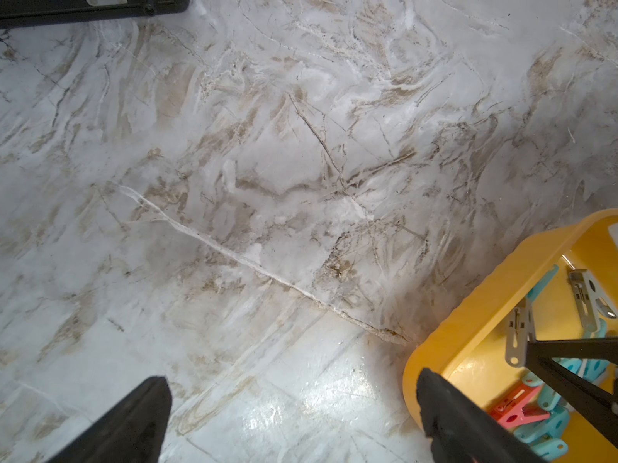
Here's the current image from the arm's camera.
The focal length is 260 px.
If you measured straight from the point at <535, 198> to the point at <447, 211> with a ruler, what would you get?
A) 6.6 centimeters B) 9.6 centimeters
B) 9.6 centimeters
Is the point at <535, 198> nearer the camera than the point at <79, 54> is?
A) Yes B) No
B) No
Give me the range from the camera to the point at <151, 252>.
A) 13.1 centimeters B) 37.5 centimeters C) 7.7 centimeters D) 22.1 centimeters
D) 22.1 centimeters
